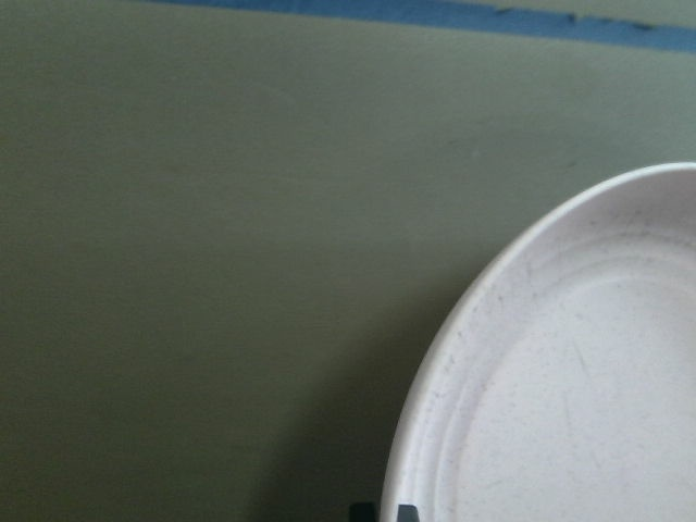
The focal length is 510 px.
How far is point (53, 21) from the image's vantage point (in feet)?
0.505

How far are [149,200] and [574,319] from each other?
0.491ft

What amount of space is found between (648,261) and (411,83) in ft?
0.355

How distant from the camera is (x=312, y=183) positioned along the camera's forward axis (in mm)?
172

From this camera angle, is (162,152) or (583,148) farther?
(583,148)

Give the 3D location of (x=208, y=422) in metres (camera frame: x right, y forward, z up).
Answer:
(-0.047, 0.169, -0.053)

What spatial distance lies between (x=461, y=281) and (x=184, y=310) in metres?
0.098

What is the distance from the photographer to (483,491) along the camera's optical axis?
0.164 metres

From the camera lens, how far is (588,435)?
6.90 inches

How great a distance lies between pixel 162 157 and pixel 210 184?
0.056 ft

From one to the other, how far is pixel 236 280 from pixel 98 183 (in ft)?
0.172

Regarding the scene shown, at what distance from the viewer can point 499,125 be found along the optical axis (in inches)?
7.30

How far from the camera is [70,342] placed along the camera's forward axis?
159 millimetres

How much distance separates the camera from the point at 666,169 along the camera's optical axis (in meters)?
0.162

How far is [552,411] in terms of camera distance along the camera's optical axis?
17.3 cm

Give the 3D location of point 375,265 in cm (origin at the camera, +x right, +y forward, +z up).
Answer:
(1.0, 17.8, -0.1)

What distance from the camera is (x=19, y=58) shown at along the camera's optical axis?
6.00 inches

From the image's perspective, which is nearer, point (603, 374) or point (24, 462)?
point (24, 462)

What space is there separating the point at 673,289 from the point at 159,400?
189 millimetres

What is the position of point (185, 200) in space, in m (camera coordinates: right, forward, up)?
(-0.053, 0.164, 0.021)
